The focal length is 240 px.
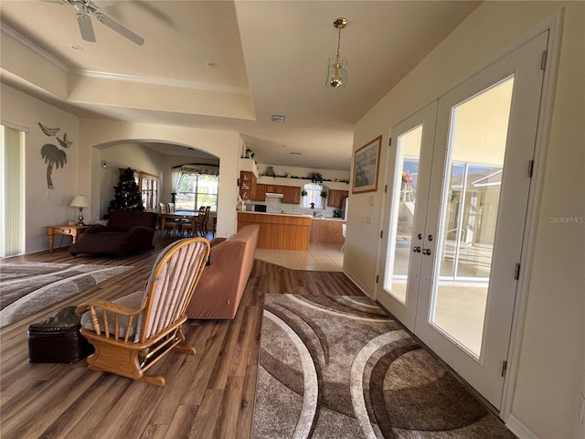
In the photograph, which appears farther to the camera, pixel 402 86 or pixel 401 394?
pixel 402 86

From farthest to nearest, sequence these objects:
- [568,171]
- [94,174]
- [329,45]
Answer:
[94,174]
[329,45]
[568,171]

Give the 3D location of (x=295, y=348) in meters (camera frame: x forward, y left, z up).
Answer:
(2.12, -0.03, -1.14)

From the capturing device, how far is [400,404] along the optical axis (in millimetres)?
1589

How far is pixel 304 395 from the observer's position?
1.61m

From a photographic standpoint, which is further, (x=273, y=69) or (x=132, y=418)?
(x=273, y=69)

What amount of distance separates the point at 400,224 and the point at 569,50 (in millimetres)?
1890

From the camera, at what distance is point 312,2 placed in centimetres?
195

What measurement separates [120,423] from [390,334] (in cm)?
227

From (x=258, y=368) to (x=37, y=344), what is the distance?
63.3 inches

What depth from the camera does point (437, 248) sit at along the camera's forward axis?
7.16 feet

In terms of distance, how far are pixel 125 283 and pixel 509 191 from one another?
430 cm

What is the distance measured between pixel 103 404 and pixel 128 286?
2131mm

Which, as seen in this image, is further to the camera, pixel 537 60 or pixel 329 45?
pixel 329 45

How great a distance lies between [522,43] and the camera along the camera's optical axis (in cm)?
151

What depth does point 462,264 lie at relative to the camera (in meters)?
2.10

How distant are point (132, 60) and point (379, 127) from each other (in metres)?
4.06

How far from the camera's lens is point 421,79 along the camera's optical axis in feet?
8.41

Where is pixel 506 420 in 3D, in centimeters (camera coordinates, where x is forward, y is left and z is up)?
(146, -130, -122)

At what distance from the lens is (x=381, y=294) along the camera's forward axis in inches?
124

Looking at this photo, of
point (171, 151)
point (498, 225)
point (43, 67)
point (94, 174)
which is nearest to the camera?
point (498, 225)

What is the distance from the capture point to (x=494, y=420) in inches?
58.8

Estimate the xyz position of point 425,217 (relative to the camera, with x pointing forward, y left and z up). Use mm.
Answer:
(2352, -1300, 22)
